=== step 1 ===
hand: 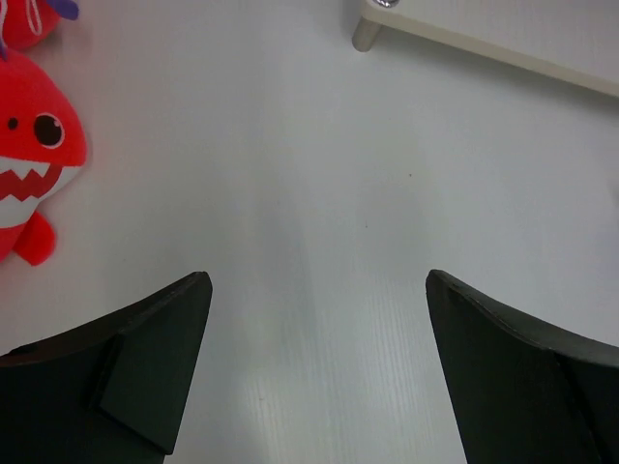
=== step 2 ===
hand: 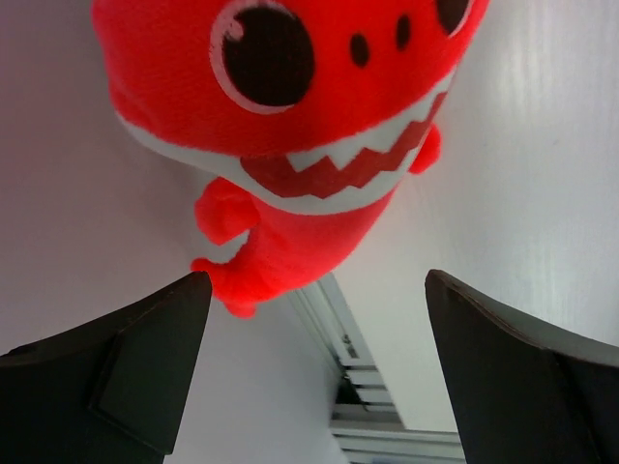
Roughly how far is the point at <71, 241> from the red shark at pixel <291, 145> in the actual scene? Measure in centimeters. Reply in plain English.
From the point at <71, 241> to the red shark at pixel <291, 145> it is 14.0 cm.
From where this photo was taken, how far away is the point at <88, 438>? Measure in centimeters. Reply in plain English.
From the lens, the point at <88, 438> is about 7.4 cm away.
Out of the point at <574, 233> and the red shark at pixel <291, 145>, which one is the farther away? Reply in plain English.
Out of the point at <574, 233> and the red shark at pixel <291, 145>, the one further from the camera is the point at <574, 233>.
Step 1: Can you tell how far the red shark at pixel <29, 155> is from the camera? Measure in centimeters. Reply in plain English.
As far as I can tell, the red shark at pixel <29, 155> is 24.4 cm from the camera.
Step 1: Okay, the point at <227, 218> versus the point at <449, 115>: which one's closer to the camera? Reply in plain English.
Of the point at <227, 218> and the point at <449, 115>, the lower depth value goes to the point at <227, 218>.
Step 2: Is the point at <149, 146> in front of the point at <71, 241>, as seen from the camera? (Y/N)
Y
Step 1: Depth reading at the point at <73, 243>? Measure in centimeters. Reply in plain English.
The depth at the point at <73, 243> is 29.7 cm.
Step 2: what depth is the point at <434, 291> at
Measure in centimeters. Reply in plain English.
As far as I can tell, the point at <434, 291> is 13.8 cm from the camera.
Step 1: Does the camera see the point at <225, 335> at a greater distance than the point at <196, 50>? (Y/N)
N
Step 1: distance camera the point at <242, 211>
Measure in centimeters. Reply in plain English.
The estimated depth of the point at <242, 211> from the camera is 33.4 cm.
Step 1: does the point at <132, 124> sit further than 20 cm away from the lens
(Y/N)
Y
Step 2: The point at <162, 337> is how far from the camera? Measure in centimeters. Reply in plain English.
Along the camera's viewing axis, the point at <162, 337> is 10.6 cm out.
